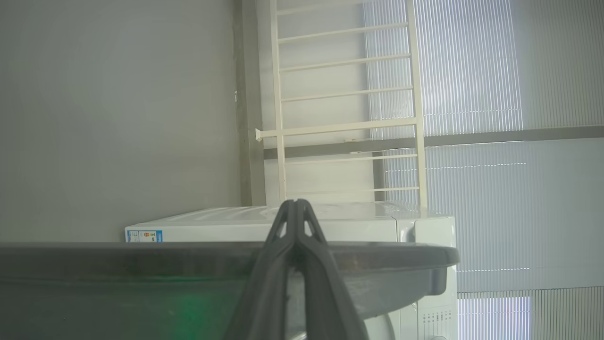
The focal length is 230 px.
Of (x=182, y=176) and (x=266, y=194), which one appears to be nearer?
(x=182, y=176)

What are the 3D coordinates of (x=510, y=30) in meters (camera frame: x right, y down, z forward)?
(1.215, -0.880, 1.263)

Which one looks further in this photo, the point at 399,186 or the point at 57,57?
the point at 399,186

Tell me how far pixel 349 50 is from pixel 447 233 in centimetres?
130.2

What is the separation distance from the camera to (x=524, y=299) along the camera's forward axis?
4.384 feet

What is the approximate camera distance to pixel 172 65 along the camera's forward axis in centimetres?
84.5

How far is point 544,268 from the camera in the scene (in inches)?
50.92

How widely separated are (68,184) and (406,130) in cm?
147.2

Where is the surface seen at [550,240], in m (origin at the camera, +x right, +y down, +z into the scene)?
(1.467, 0.345, 1.285)

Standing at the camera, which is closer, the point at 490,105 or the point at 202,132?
the point at 202,132

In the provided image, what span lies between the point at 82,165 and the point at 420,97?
4.764 feet

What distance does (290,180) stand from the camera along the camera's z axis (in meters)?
1.50

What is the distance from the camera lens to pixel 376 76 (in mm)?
1375

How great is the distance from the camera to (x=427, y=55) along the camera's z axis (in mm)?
1348

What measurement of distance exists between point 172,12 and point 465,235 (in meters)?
1.85

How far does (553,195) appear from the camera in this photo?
1.28 m

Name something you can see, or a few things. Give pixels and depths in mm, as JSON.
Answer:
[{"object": "cream slatted rack", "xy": [346, 95], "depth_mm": 1413}]

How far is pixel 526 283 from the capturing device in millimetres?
1313
